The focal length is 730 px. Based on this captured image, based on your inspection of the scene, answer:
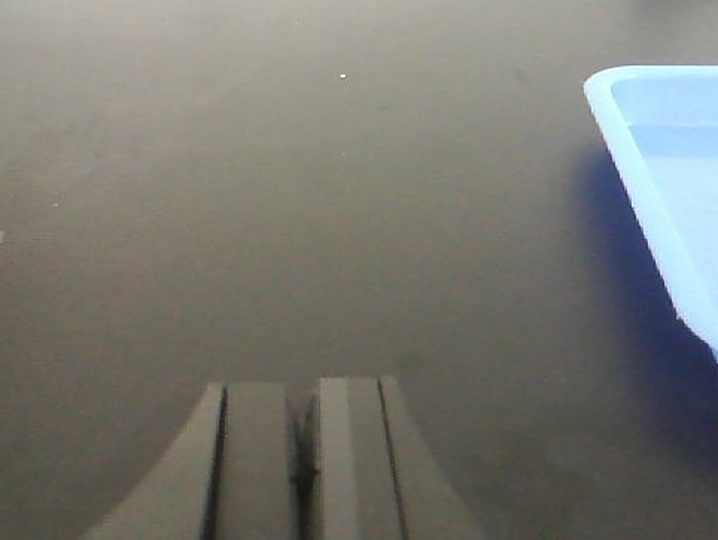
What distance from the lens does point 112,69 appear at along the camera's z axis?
1.815 ft

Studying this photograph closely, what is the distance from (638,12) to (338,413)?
61.6 cm

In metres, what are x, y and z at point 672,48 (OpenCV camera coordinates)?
(0.229, -0.163, 0.559)

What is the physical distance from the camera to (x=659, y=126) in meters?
0.457

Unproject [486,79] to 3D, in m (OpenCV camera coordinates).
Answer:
(0.089, -0.134, 0.525)

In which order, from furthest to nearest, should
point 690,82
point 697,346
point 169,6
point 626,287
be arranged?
point 169,6
point 690,82
point 626,287
point 697,346

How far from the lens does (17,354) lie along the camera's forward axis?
1.008 ft

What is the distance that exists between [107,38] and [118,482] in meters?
0.461

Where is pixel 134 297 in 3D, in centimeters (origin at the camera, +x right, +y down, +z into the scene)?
(-10.5, 1.3, 33.7)

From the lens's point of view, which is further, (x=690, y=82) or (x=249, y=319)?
(x=690, y=82)

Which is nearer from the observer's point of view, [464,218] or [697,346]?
[697,346]

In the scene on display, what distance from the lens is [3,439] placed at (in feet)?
0.890

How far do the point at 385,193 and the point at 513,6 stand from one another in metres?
0.319

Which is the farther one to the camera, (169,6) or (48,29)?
(169,6)

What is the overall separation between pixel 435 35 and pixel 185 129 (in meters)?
0.237

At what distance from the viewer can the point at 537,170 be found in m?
0.424

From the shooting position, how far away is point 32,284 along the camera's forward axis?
0.345m

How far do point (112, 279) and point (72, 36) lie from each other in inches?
14.06

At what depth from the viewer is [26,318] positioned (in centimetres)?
32.5

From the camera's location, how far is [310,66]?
0.552 metres

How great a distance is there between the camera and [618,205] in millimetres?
395

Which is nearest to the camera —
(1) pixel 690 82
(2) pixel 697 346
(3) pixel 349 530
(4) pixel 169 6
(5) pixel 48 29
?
(3) pixel 349 530

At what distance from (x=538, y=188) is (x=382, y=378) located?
0.170m
